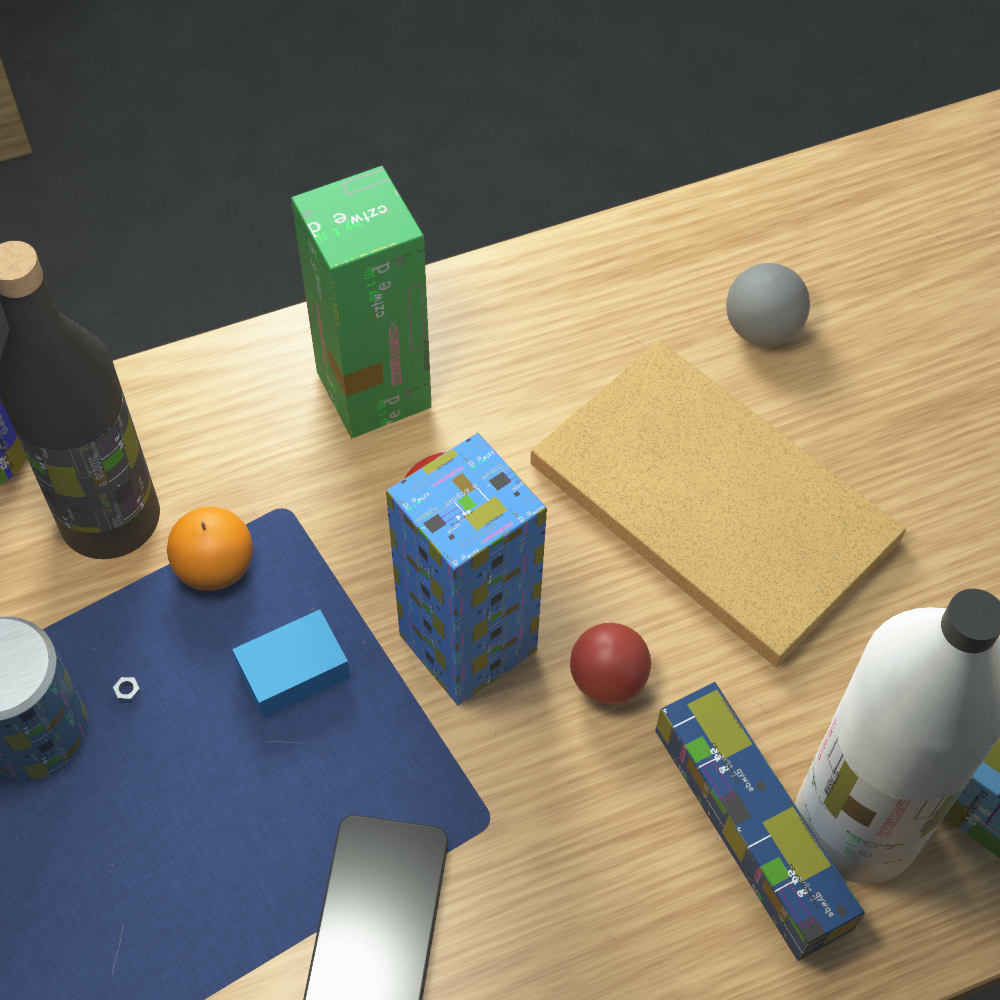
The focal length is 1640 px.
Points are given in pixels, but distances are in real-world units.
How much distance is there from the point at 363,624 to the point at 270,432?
18.4cm

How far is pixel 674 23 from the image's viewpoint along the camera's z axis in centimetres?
276.1

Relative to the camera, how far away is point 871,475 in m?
1.261

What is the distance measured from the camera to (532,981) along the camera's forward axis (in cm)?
106.1

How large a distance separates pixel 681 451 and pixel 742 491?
0.056 meters

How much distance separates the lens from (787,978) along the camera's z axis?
1.063 metres

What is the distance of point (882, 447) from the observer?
1274mm

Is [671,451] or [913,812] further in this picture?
[671,451]

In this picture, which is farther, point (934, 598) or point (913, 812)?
point (934, 598)

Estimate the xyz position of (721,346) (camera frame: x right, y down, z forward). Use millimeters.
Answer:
(179, -124, 1322)

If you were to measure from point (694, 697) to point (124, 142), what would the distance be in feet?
5.919

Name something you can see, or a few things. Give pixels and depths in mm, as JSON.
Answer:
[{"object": "block", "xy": [291, 663], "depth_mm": 1144}, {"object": "ball", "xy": [610, 663], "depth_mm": 1118}]

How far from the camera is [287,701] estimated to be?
114.9 centimetres

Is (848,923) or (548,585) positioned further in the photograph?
(548,585)

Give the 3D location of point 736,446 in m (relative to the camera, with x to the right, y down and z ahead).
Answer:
(0.180, -0.041, 1.249)

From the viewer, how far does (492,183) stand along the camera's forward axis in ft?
8.449

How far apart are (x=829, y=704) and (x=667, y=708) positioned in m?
0.129

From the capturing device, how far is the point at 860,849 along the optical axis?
1.045 meters
